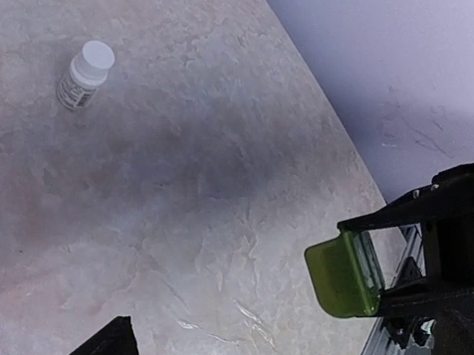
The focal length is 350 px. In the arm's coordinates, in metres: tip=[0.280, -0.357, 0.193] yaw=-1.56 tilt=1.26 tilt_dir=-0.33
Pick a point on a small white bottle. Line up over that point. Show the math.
Small white bottle: pixel (88, 71)
Going straight down, the gripper lands at: (92, 354)
Error right in the image ≈ -0.077 m
Error up in the image ≈ 0.184 m
Image right, in the arm's axes = (cos(yaw), sin(yaw)) = (cos(-1.56), sin(-1.56)) = (0.011, -1.000)
Image up, in the arm's axes = (-sin(yaw), cos(yaw)) = (1.000, 0.011)
Move = error right × image right + error up × image up = -0.077 × (0.011, -1.000) + 0.184 × (1.000, 0.011) = (0.183, 0.079) m
New position = tip + move = (0.280, -0.357) + (0.183, 0.079) = (0.463, -0.278) m
Length of the move = √(0.183² + 0.079²) = 0.199 m
Lined up already (within 0.02 m)? 0.199 ≥ 0.02, so no
